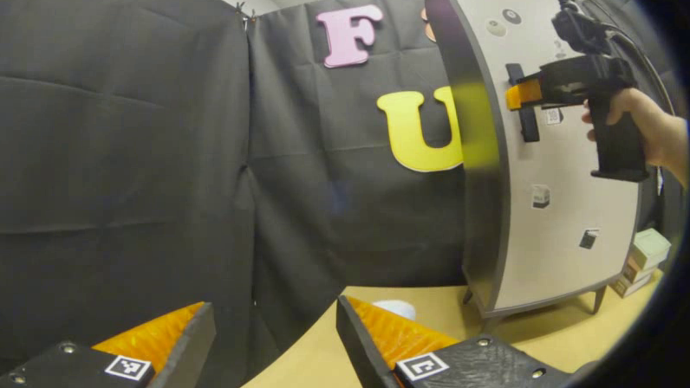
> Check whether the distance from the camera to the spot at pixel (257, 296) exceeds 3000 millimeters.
no
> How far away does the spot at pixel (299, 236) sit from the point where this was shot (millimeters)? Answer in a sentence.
The z-distance from the camera to the spot at pixel (299, 236) is 1130 millimeters.
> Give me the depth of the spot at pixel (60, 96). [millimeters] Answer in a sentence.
Relative to the camera, the spot at pixel (60, 96) sits at a depth of 375 millimeters.
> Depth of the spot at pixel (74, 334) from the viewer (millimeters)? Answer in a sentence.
The estimated depth of the spot at pixel (74, 334) from the camera is 367 millimeters.
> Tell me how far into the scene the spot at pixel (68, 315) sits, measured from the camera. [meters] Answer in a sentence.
From the lens, the spot at pixel (68, 315) is about 0.366 meters away.
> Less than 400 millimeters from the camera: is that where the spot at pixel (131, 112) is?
no
